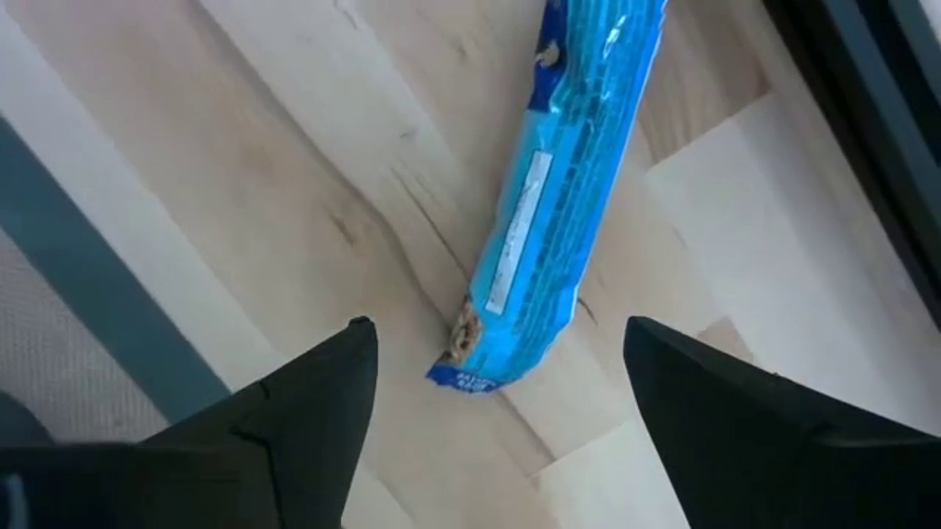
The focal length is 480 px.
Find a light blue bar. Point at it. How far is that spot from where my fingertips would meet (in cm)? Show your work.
Where the fingertips would meet: at (514, 343), depth ≈ 10.9 cm
Light blue bar: at (566, 175), depth ≈ 12.3 cm
Ahead = object depth − fingertip depth = 12.3 − 10.9 = 1.4 cm
Right of the fingertips ≈ 1.5 cm
Down from the fingertips ≈ -4.1 cm
Total distance = √(ahead² + right² + down²) = √(1.4² + 1.5² + (-4.1)²) = 4.6 cm
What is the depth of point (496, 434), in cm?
16.5
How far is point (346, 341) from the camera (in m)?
0.090
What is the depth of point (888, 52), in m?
0.120
